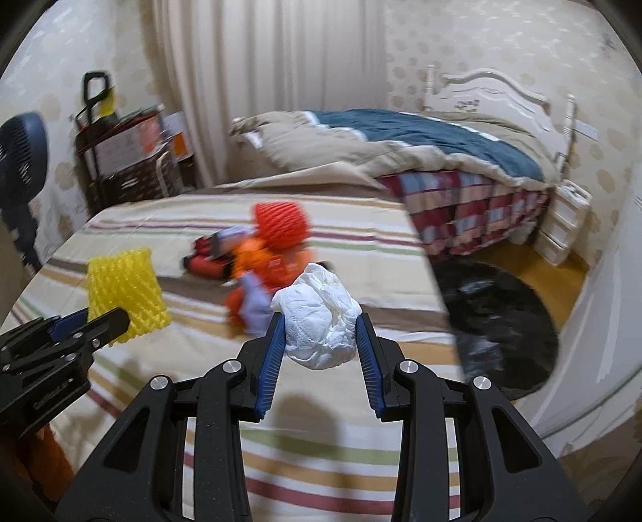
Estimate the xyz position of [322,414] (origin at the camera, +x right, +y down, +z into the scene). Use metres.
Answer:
(0.000, 0.116, 0.159)

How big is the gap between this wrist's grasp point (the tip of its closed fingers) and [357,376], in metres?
0.084

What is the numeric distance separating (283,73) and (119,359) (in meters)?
2.127

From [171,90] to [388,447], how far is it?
2.229 m

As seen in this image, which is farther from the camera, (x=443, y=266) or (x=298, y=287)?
(x=443, y=266)

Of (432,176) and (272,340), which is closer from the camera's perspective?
(272,340)

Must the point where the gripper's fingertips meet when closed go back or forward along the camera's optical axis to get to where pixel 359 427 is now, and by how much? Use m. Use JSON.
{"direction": "forward", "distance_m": 0.021}

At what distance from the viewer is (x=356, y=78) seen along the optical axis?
1.894m

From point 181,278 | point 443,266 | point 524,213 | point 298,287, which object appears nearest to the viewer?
point 298,287

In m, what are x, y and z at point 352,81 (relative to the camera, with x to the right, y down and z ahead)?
(0.286, -1.685, 1.903)

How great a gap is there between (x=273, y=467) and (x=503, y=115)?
2.433 m

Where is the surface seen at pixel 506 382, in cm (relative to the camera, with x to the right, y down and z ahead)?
(31.2, 20.8, 29.1)

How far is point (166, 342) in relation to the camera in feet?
0.667

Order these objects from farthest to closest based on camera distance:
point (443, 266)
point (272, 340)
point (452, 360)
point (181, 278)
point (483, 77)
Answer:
point (483, 77) > point (443, 266) > point (181, 278) > point (452, 360) > point (272, 340)

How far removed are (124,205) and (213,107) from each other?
1523mm

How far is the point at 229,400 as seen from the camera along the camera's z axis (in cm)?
6.2

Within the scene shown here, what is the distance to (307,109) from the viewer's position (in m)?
1.895

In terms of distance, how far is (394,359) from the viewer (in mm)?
84

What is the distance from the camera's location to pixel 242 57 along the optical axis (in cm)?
137.7

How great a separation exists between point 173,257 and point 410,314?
1.042ft

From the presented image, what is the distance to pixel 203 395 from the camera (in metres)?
0.061

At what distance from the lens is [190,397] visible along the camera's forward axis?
0.063 metres

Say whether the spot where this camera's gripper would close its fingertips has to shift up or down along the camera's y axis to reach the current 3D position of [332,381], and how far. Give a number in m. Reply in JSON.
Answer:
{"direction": "down", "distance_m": 0.061}

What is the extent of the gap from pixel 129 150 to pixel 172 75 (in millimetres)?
983

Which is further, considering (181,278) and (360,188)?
(360,188)

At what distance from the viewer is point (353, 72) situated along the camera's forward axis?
1845 mm

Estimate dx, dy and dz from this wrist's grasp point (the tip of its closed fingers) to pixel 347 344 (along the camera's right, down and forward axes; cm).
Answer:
(1.1, 0.5, -1.5)
